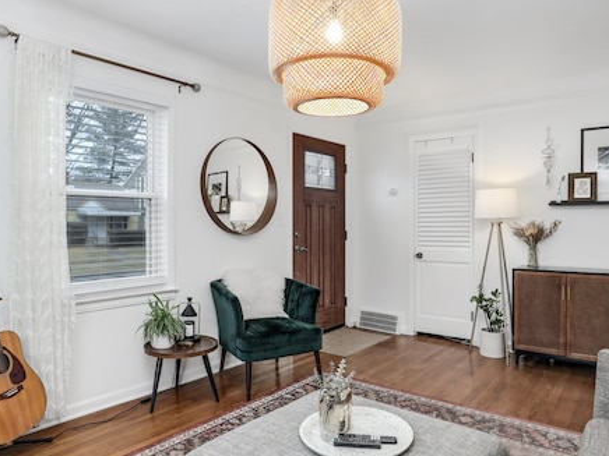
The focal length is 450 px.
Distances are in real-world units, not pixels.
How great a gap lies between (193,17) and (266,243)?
2.00 meters

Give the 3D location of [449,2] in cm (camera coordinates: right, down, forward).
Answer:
(88, -138, 276)

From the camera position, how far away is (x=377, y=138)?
5311mm

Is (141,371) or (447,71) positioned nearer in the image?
(141,371)

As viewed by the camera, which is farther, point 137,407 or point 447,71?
point 447,71

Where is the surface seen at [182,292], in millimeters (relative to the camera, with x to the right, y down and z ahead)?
(-938, 493, 3496)

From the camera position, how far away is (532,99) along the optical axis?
430 cm

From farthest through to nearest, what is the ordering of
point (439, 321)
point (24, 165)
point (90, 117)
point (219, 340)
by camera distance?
point (439, 321)
point (219, 340)
point (90, 117)
point (24, 165)

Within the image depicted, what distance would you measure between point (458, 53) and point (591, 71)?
1344 millimetres

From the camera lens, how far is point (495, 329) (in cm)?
425

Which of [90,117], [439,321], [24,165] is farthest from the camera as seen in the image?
[439,321]

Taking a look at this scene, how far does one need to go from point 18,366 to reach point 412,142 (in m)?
4.14

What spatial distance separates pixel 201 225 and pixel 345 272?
88.0 inches

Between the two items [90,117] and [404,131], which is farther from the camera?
[404,131]

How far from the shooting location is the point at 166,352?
3008mm

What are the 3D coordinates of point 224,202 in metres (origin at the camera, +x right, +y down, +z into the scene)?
(-0.67, -0.21, 3.81)

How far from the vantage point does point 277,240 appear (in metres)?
4.35

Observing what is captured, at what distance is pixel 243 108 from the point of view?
402 centimetres

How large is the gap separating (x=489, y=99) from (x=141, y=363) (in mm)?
3966

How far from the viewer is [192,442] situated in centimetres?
253

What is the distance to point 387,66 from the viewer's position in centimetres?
181

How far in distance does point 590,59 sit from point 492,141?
1.09m

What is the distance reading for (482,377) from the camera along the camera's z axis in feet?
12.0
